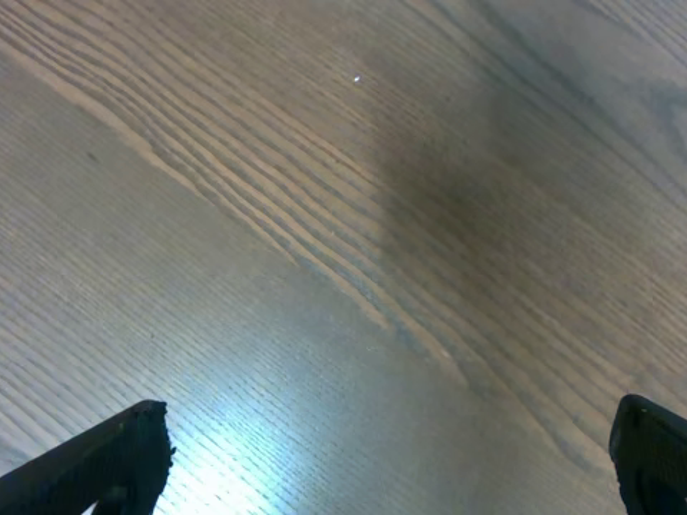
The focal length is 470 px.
How far apart, point to point, are the surface at (663,67) and the surface at (251,408)? Answer: 380 millimetres
So how far away from us is the surface at (686,212) in this picture? Answer: 311 millimetres
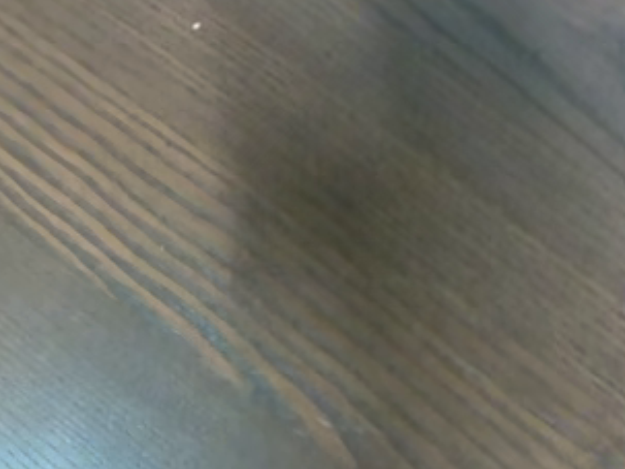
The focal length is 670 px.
How far apart, point to point, are the surface at (238,79) and the surface at (298,145)? Answer: 43 millimetres
So how far away from us is the surface at (252,32) in this picture? Answer: 335 millimetres
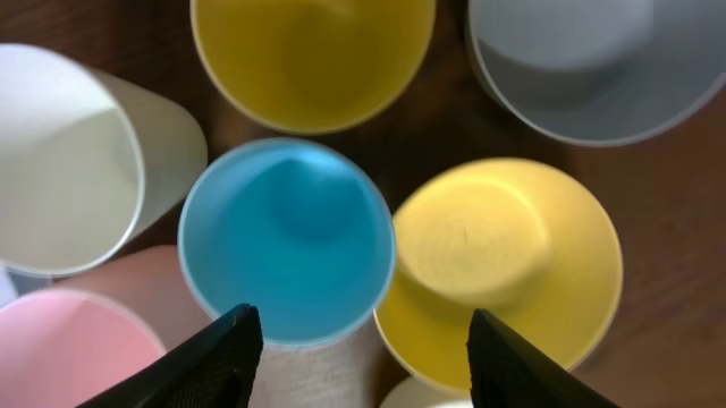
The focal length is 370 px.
How far apart, point to point, are the surface at (31,279) and the surface at (279,134)? Answer: 166 millimetres
So how far away from us is the surface at (279,134) in this picture? Answer: 203 millimetres
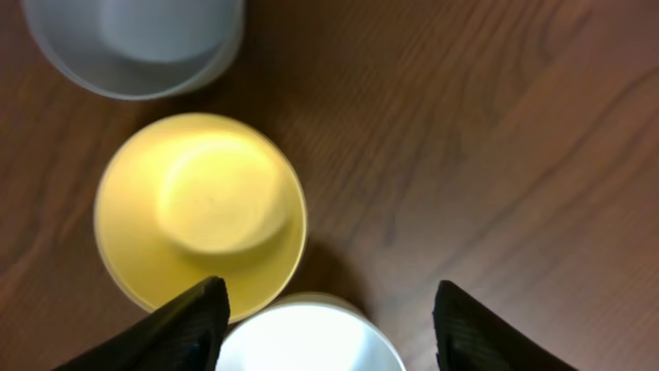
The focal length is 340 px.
How far apart, point to point, are the surface at (289,144) and the surface at (643,330)? Answer: 276 millimetres
So how far away from us is the surface at (643,330) in this picture? Answer: 231 millimetres
